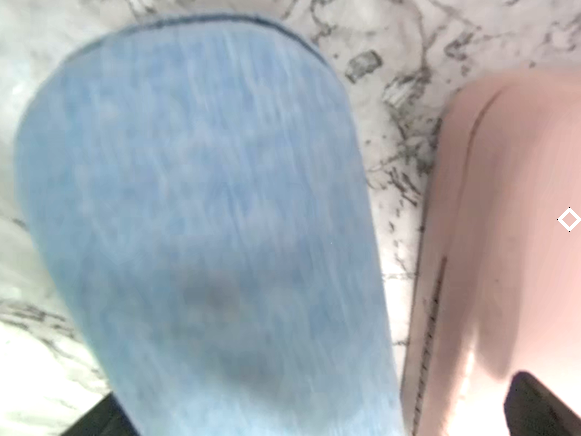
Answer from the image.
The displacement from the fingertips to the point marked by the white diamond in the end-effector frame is 5.4 cm right, 4.5 cm up and 0.6 cm forward.
